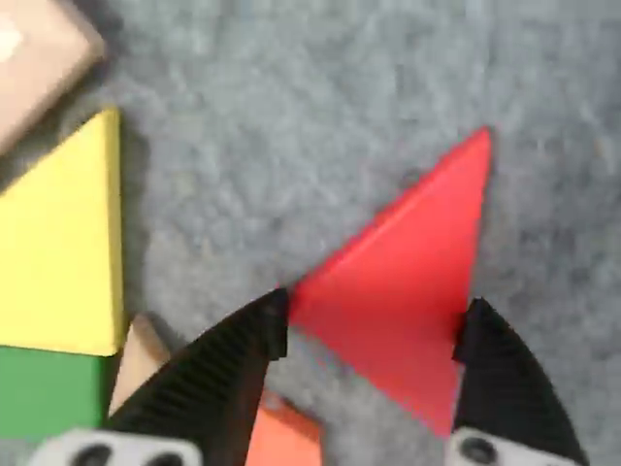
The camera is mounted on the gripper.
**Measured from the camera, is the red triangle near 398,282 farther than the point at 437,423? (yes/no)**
no

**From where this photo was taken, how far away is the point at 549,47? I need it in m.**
0.099 m

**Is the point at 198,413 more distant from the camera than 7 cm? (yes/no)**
yes

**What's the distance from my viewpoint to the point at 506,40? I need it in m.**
0.098 m

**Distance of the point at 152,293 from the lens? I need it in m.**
0.125 m

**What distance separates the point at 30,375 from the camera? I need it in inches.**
4.9 in

